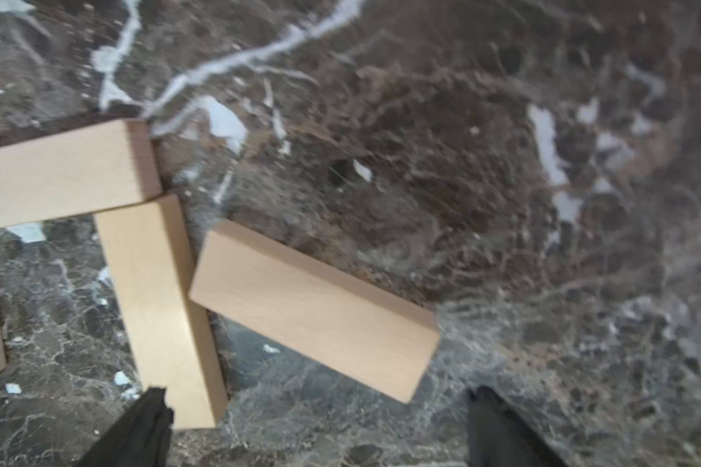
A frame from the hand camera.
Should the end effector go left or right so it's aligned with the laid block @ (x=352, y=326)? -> Right.
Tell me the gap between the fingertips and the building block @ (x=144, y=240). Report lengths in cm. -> 9.0 cm.
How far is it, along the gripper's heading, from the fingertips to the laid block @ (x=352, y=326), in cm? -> 4.2 cm.
